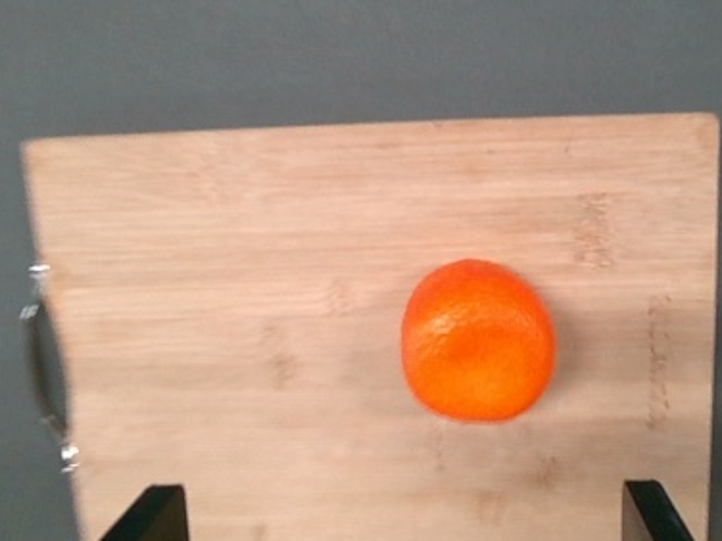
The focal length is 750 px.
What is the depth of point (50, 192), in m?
0.366
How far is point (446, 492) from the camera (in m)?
0.384
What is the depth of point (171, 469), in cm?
39.2
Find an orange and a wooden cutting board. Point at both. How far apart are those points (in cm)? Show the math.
Orange: at (477, 327), depth ≈ 30.6 cm
Wooden cutting board: at (233, 269), depth ≈ 36.7 cm
Gap across the image ≈ 12.1 cm
Depth gap = 36.7 − 30.6 = 6.1 cm
Straight-line distance = √(gap across the image² + depth gap²) = √(12.1² + 6.1²) = 13.6 cm
